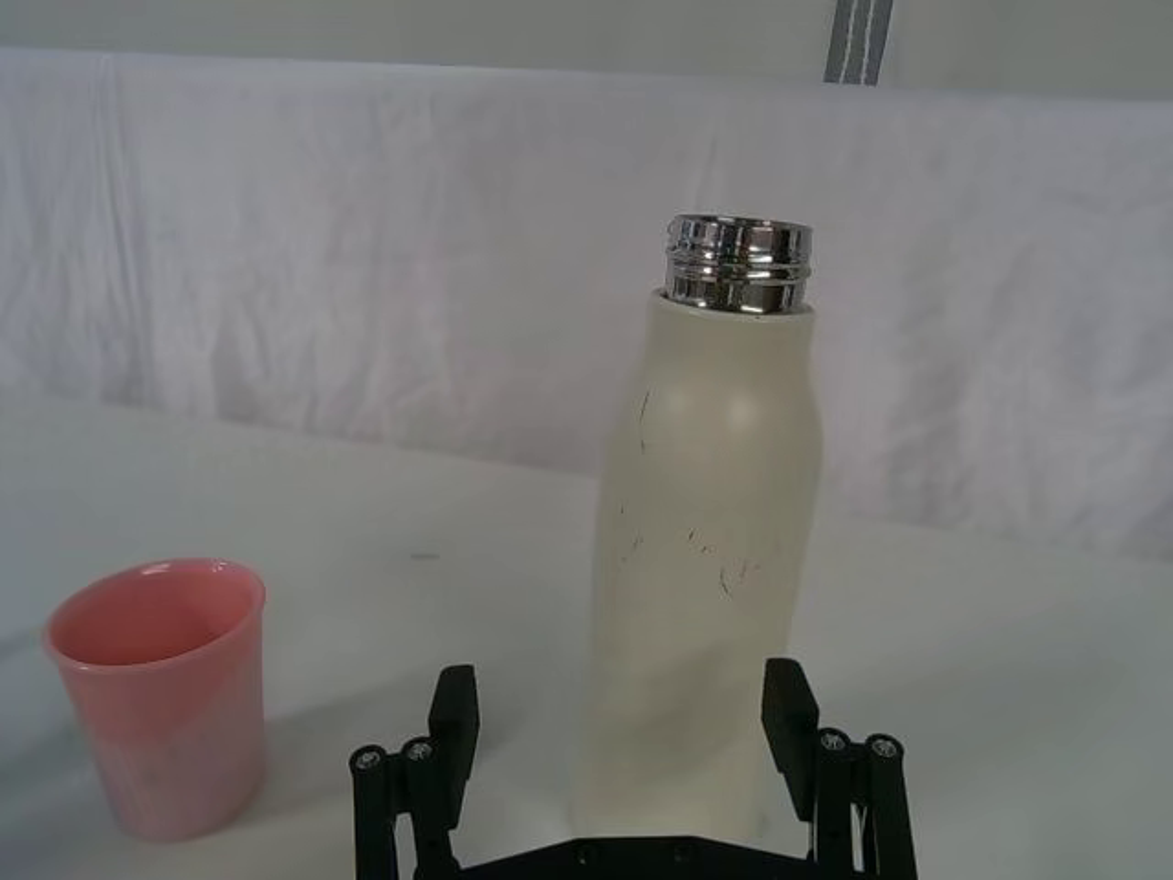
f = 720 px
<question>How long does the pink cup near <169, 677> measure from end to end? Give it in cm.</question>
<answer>around 10.0 cm</answer>
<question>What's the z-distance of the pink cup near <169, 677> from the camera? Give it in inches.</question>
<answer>around 9.1 in</answer>
